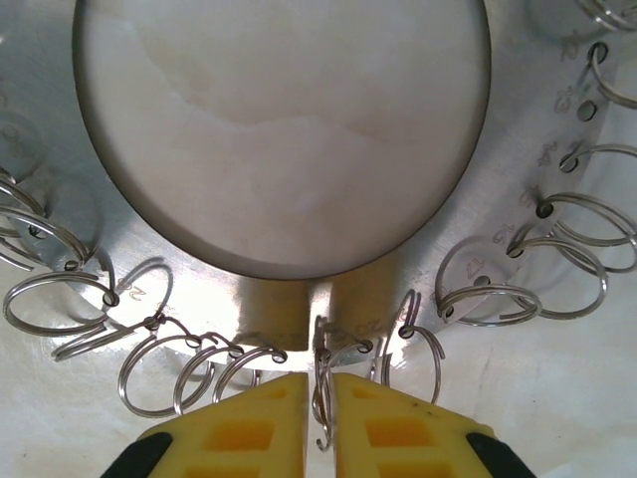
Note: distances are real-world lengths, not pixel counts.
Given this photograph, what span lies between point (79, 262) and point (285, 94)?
0.215 feet

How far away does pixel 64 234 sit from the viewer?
0.308 feet

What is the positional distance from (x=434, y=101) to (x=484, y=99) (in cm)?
1.1

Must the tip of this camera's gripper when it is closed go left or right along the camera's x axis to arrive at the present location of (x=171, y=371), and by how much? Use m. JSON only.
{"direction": "left", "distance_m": 0.042}

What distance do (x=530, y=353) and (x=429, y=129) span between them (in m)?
0.07

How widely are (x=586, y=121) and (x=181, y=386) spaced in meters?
0.12

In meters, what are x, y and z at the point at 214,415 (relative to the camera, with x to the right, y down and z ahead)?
(-0.019, 0.031, 0.070)

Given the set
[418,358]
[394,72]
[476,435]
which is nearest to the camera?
[476,435]

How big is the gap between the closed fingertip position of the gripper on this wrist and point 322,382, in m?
0.02

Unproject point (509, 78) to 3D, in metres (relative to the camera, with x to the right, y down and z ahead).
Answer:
(0.042, -0.037, 0.086)

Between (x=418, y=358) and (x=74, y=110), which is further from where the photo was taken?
(x=418, y=358)

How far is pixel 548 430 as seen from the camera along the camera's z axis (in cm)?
12.0

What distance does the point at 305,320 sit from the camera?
0.10 metres

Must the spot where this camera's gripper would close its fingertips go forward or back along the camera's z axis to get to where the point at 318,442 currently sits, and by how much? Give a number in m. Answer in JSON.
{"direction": "forward", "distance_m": 0.025}

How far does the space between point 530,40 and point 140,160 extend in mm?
90

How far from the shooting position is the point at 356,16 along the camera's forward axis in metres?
0.08

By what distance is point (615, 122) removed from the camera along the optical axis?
9.0 centimetres

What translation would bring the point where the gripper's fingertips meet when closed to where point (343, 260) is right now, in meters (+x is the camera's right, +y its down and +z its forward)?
(0.006, -0.031, 0.006)

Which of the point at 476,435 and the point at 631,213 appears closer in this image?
the point at 476,435

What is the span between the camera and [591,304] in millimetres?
106

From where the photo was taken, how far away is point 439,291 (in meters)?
0.10

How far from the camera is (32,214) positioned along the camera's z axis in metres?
0.09

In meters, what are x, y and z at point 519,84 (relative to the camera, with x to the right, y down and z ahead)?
(0.045, -0.035, 0.086)

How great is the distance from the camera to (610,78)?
8.6cm

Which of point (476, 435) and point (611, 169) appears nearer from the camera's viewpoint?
point (476, 435)

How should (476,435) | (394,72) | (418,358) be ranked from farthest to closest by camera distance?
(418,358) > (394,72) > (476,435)

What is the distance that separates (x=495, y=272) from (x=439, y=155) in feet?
0.11
